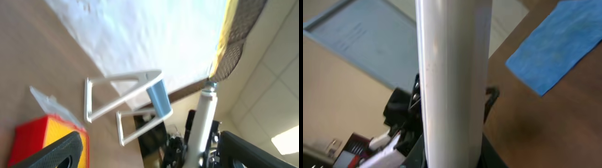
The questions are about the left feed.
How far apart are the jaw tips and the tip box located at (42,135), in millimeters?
213 millimeters.
